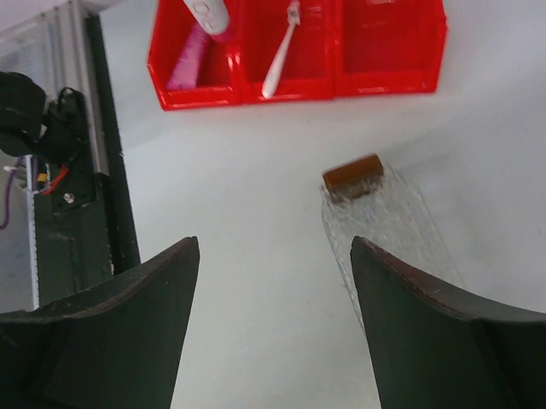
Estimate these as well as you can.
Distance between point (x=331, y=141) and point (x=327, y=90) please
[a] 6.4 centimetres
[b] 19.4 centimetres
[c] 11.2 centimetres

[a] 6.4 centimetres

Depth estimate for point (x=327, y=90), please.
[a] 20.0 centimetres
[b] 41.6 centimetres

[b] 41.6 centimetres

how far between point (x=491, y=204) and point (x=428, y=233)
[a] 4.0 centimetres
[b] 7.7 centimetres

[b] 7.7 centimetres

How far is point (x=457, y=131) away from point (x=110, y=292)?
[a] 21.9 centimetres
[b] 5.7 centimetres
[c] 42.8 centimetres
[d] 11.2 centimetres

[c] 42.8 centimetres

Quick one: depth of point (x=110, y=292)?
[a] 8.5 centimetres
[b] 4.3 centimetres

[a] 8.5 centimetres

